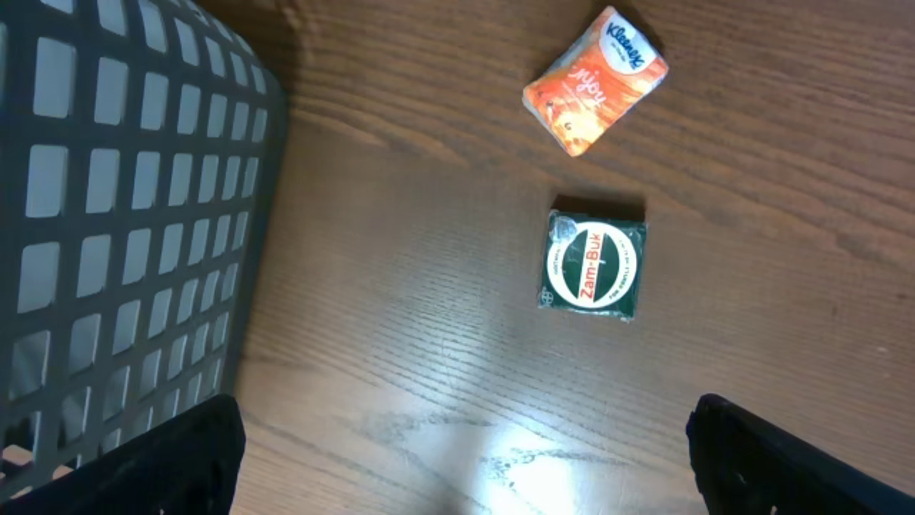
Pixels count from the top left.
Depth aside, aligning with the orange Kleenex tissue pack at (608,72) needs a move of 3.4 inches to the right and 2.0 inches up.
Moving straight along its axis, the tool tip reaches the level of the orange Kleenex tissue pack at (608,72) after 8.7 inches.
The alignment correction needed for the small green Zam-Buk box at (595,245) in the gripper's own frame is 3.3 inches to the right and 2.0 inches down.
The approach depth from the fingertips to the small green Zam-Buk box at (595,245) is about 7.7 inches.
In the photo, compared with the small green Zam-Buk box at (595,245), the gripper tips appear lower.
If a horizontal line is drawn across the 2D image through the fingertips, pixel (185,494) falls below it.
